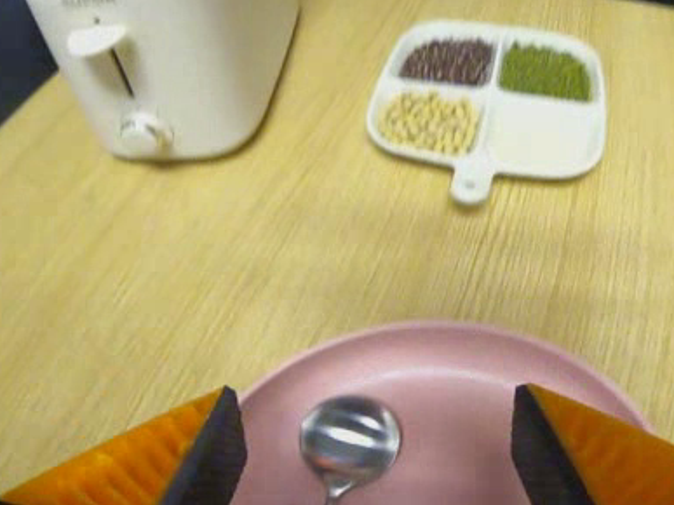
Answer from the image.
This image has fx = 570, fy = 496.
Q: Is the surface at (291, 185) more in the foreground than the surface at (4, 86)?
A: Yep
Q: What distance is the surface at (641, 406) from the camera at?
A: 0.246 m
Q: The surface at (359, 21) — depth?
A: 0.477 m
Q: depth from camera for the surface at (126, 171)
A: 0.394 m
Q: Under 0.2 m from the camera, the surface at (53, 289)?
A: Nope
